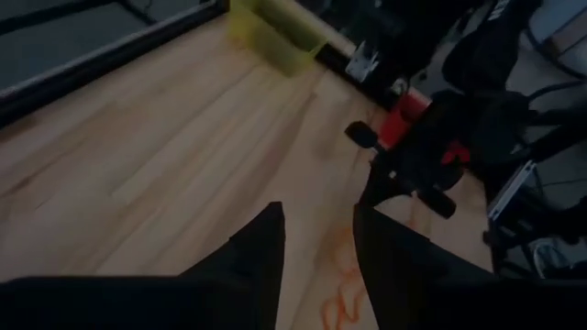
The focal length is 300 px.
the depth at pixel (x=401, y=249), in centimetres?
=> 7.0
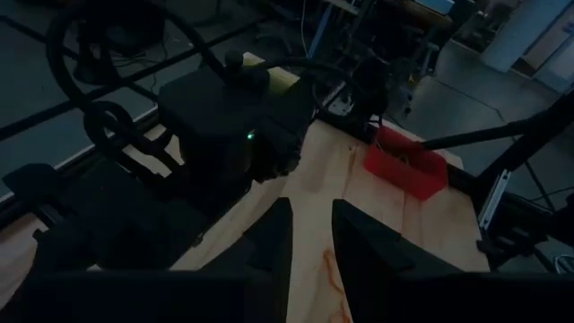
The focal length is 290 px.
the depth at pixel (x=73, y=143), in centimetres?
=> 145.8
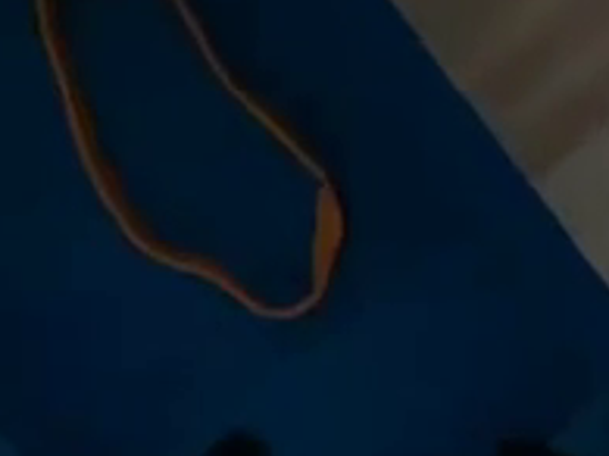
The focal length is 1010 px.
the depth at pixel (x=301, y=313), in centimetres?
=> 19.3
